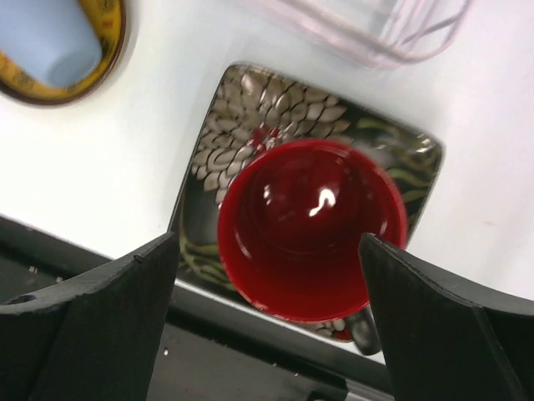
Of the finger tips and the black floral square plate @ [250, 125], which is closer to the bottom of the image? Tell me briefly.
The finger tips are nearer the bottom of the image than the black floral square plate @ [250, 125].
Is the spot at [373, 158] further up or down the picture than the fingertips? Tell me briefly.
The spot at [373, 158] is further up in the picture.
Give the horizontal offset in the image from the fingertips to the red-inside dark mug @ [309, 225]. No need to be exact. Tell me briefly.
Estimate: 35 mm to the right.
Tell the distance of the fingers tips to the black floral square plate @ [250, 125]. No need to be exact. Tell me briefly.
150 mm in a straight line.
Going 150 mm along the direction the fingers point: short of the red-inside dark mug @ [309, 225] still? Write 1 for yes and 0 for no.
0
